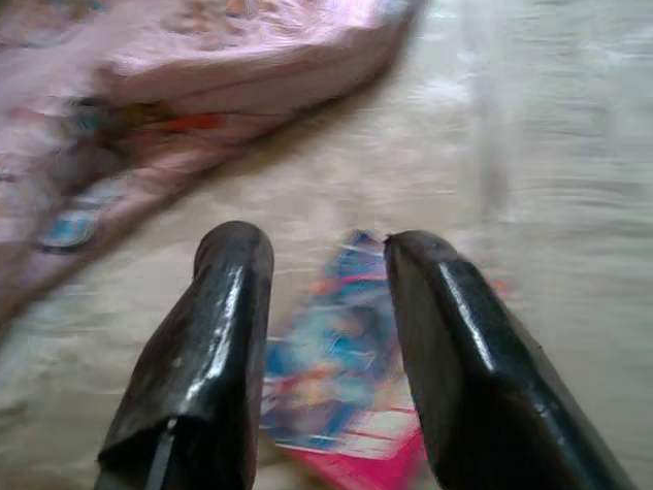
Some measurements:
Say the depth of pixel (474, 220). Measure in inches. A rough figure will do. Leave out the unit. 17
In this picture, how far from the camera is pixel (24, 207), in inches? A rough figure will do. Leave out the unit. 16
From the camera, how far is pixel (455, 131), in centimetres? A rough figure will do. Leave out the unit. 52
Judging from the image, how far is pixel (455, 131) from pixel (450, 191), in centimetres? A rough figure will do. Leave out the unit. 11
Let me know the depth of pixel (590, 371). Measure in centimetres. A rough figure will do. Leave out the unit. 33
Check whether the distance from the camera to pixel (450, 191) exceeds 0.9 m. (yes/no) No.
